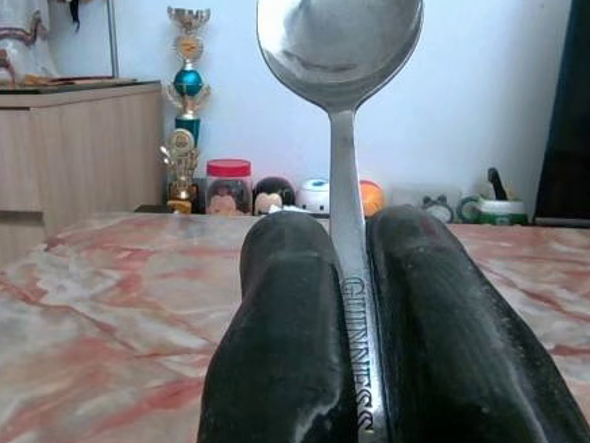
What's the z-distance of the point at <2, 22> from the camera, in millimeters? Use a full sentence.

The point at <2, 22> appears at a camera distance of 1026 mm.

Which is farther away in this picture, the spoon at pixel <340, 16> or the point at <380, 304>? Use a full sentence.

Of the spoon at pixel <340, 16> and the point at <380, 304>, the more remote from the camera is the spoon at pixel <340, 16>.

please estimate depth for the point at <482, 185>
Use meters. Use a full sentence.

From where the picture was taken, the point at <482, 185> is about 1.34 m away.

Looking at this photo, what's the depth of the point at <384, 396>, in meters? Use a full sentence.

Measured from the camera, the point at <384, 396> is 0.07 m away.

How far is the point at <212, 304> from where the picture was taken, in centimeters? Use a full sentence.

From the lens, the point at <212, 304> is about 49 cm away.

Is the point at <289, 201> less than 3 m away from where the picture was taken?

Yes

